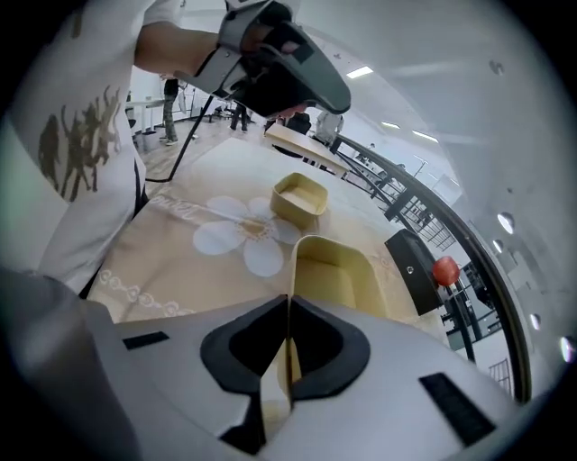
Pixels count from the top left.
dist pixel (252, 148) to pixel (193, 174) (cm) = 33.7
pixel (301, 204) distance from viewpoint (cm) = 34.2
pixel (284, 198) camera distance (cm) = 25.3
range to pixel (252, 148) (cm) = 51.0
pixel (307, 122) camera depth (cm) = 223.9
lens-to-pixel (369, 212) distance (cm) = 52.9
closer one (pixel (244, 237), pixel (193, 174)) = pixel (244, 237)
